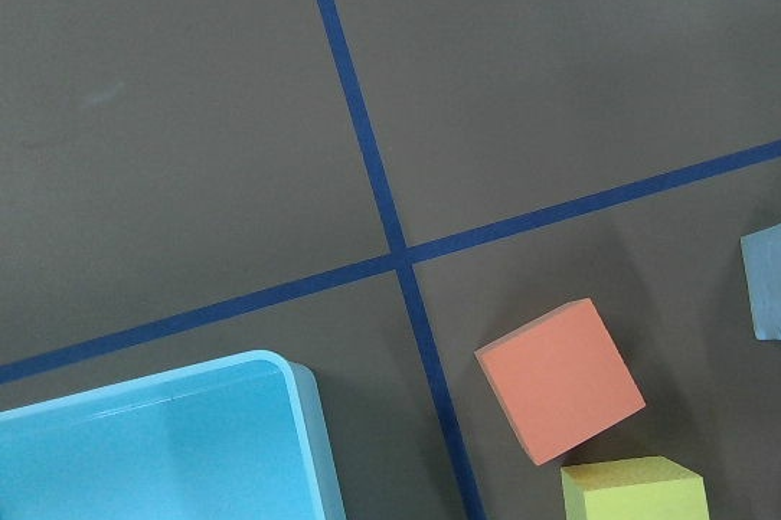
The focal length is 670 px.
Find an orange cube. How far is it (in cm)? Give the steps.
Position in the image: (562, 382)
Edges: (530, 323), (590, 437)
Size in pixels = √((590 − 530)² + (437 − 323)²) = 129 px
True size ≈ 6.2 cm
Depth = focal length × true size ÷ size in pixels = 670 × 6.2 ÷ 129 = 32.2 cm
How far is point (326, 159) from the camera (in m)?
0.394
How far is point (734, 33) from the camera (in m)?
0.417
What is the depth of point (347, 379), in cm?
38.1
